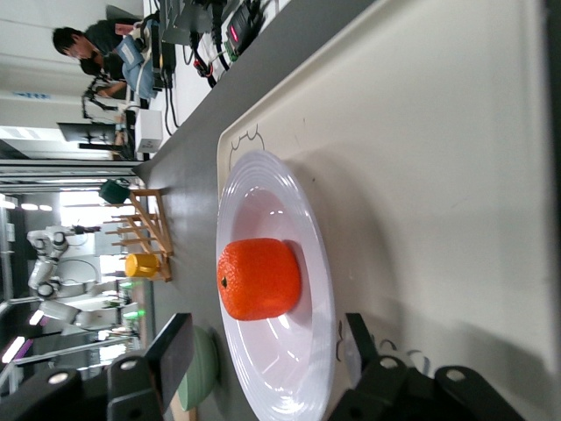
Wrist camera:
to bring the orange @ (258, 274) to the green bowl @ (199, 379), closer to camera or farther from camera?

farther

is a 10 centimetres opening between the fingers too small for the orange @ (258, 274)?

no

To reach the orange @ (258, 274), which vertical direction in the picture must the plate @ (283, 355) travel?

up

